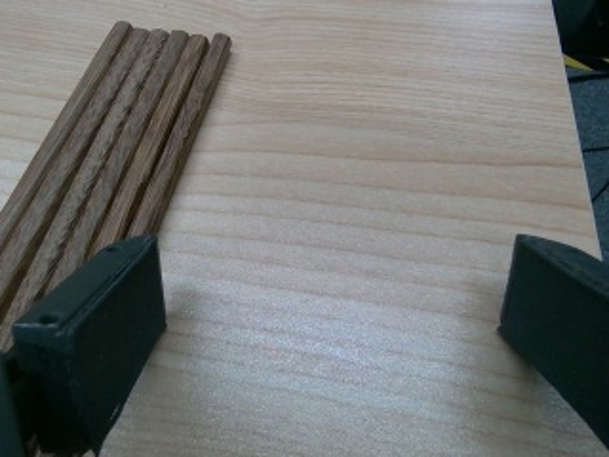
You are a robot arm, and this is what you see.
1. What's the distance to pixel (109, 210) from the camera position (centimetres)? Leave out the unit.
10.9
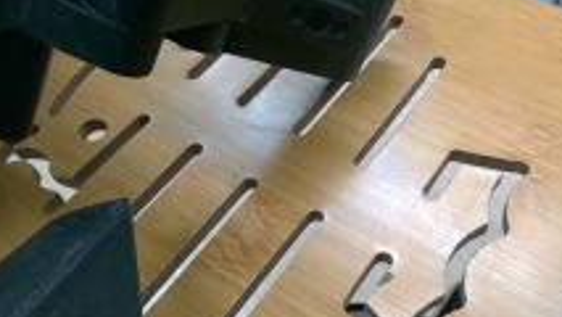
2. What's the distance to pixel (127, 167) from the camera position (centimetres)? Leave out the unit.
11.2
